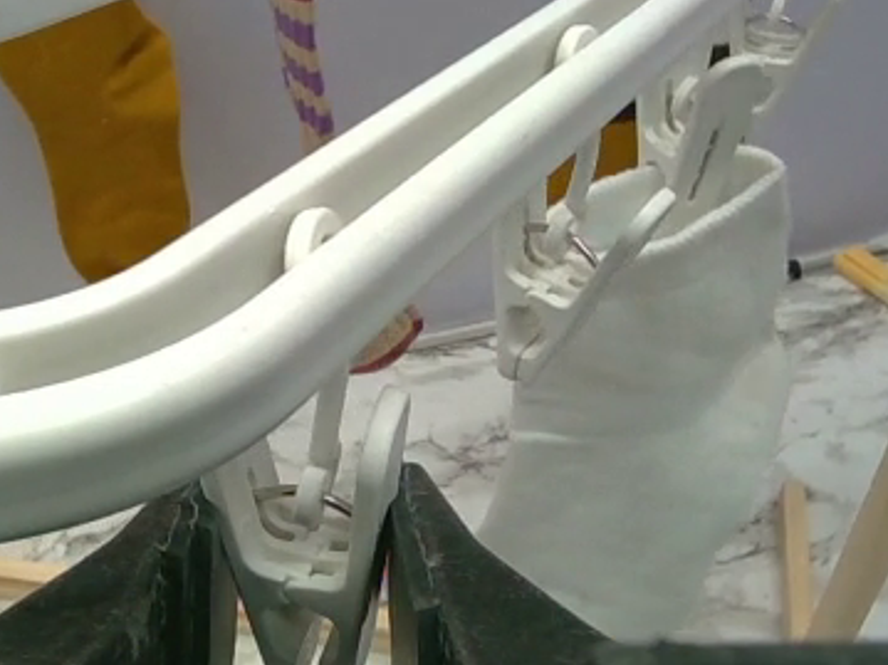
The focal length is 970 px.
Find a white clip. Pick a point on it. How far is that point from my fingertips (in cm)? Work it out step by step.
Where the fingertips would meet: pixel (308, 488), depth ≈ 14.9 cm
White clip: pixel (303, 552), depth ≈ 11.9 cm
Forward = object depth − fingertip depth = 11.9 − 14.9 = -3.0 cm
Right of the fingertips ≈ 0.1 cm
Down from the fingertips ≈ 0.4 cm
Distance = √(forward² + right² + down²) = √((-3.0)² + 0.1² + 0.4²) = 3.0 cm
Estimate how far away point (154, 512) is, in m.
0.119
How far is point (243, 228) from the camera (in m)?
0.099
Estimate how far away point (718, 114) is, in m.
0.238
